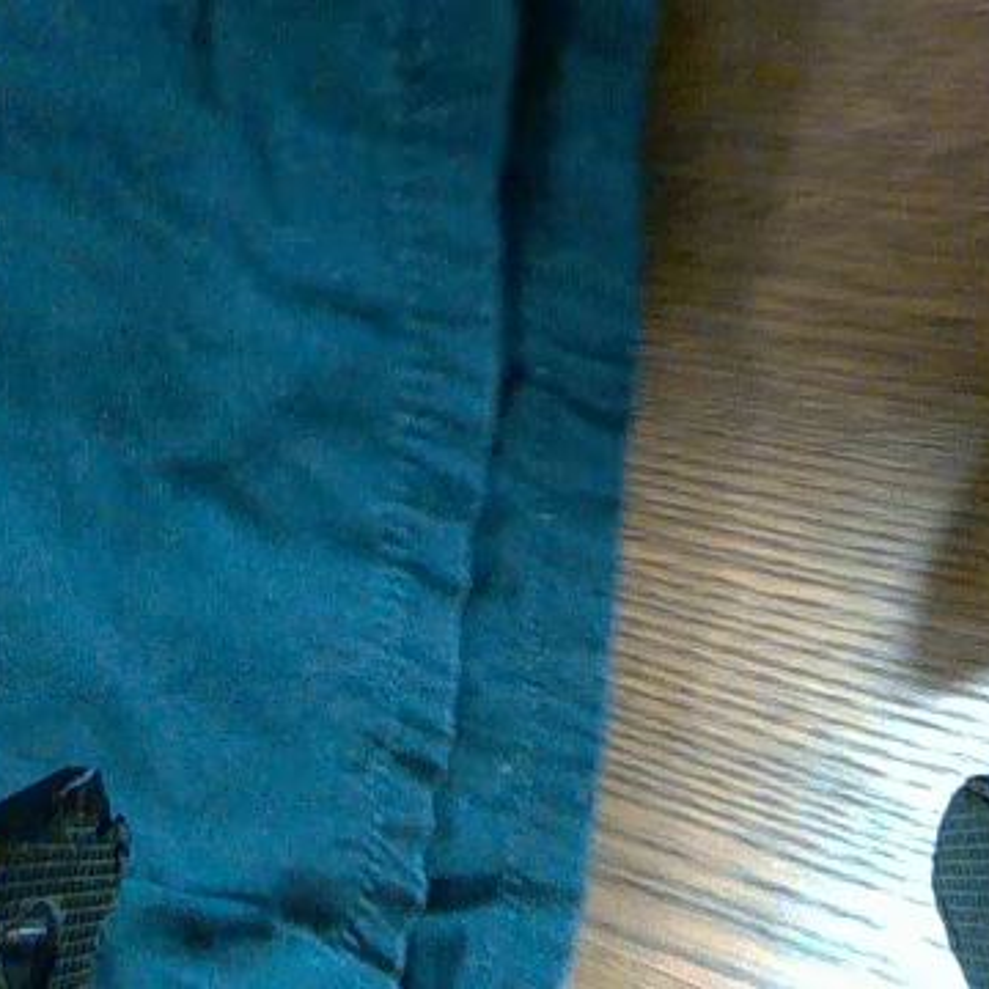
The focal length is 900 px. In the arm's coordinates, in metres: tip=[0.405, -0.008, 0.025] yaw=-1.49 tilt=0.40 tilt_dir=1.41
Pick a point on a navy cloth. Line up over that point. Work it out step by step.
Navy cloth: pixel (146, 278)
Where the gripper would land: (619, 669)
Gap right in the picture ≈ -0.074 m
Gap up in the picture ≈ 0.050 m
Picture right, in the arm's axes = (cos(yaw), sin(yaw)) = (cos(-1.49), sin(-1.49)) = (0.081, -0.997)
Picture up, in the arm's axes = (-sin(yaw), cos(yaw)) = (0.997, 0.081)
Move = gap right × picture right + gap up × picture up = -0.074 × (0.081, -0.997) + 0.050 × (0.997, 0.081) = (0.044, 0.078) m
Target = tip + move = (0.405, -0.008) + (0.044, 0.078) = (0.449, 0.070) m
Length of the move = √(0.044² + 0.078²) = 0.090 m
Lined up already (within 0.02 m)? 0.090 ≥ 0.02, so no
